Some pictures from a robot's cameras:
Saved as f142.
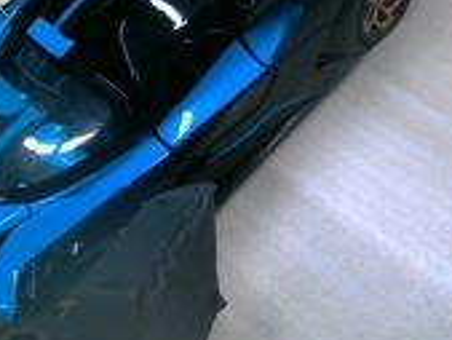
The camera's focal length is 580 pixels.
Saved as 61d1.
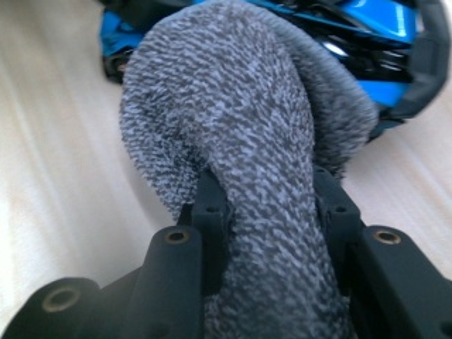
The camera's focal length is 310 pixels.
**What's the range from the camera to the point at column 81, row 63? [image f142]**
approximately 118 mm

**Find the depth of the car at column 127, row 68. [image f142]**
approximately 114 mm

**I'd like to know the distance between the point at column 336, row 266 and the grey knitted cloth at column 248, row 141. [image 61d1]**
approximately 37 mm

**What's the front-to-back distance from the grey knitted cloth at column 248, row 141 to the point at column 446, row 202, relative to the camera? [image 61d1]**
approximately 47 mm

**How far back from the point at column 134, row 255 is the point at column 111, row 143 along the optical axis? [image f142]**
approximately 39 mm

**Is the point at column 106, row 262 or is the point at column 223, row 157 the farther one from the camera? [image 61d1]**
the point at column 106, row 262

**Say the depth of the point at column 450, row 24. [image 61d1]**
approximately 158 mm

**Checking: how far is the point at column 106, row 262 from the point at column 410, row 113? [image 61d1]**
approximately 127 mm

